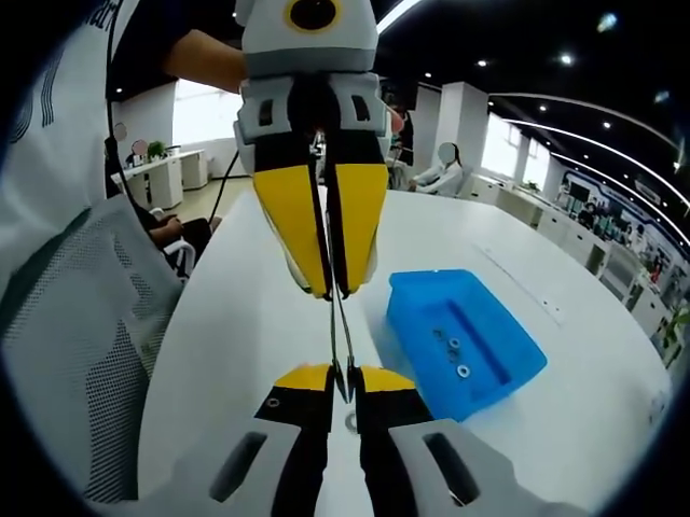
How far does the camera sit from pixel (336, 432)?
0.141 meters
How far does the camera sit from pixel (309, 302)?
0.269 meters
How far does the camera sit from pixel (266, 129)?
0.084 meters
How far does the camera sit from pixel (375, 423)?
0.061 meters
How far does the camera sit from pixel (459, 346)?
0.225 meters
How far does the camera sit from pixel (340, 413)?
0.157 meters
